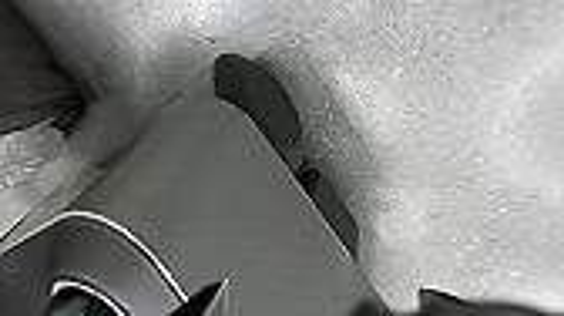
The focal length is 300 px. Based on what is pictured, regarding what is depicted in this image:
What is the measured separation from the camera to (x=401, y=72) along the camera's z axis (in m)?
0.326

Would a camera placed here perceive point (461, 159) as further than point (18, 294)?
Yes

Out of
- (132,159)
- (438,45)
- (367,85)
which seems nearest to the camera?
(132,159)

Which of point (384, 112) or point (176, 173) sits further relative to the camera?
point (384, 112)

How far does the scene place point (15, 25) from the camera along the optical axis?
425mm

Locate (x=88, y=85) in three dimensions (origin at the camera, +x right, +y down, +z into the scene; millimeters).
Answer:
(-290, -109, 457)

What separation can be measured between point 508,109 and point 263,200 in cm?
28.3

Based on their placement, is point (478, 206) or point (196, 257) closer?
point (196, 257)

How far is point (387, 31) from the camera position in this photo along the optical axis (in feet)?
1.025

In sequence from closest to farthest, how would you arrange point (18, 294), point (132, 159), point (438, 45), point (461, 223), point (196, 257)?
point (196, 257) → point (132, 159) → point (18, 294) → point (438, 45) → point (461, 223)

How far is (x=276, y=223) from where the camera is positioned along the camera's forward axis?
203mm

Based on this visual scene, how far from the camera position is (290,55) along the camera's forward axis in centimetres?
35.0

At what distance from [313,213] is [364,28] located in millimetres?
208

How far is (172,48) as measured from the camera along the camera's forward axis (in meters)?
0.390

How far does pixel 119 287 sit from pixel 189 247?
0.037 m

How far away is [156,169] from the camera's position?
17.1cm

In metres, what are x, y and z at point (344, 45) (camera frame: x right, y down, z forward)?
(0.068, -0.123, 0.330)

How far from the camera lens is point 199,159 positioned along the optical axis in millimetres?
183

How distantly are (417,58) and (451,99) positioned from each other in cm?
5.7

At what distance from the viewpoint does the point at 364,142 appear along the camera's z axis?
375 mm

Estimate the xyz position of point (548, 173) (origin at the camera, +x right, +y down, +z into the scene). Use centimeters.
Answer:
(29.3, 1.7, 33.1)

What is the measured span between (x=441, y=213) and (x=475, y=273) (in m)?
0.111

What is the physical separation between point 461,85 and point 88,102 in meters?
0.513
